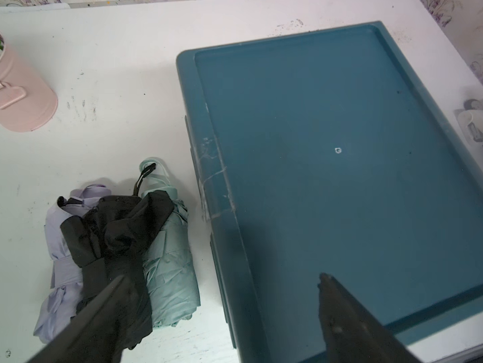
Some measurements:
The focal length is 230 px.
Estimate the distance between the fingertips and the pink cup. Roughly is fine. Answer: roughly 40cm
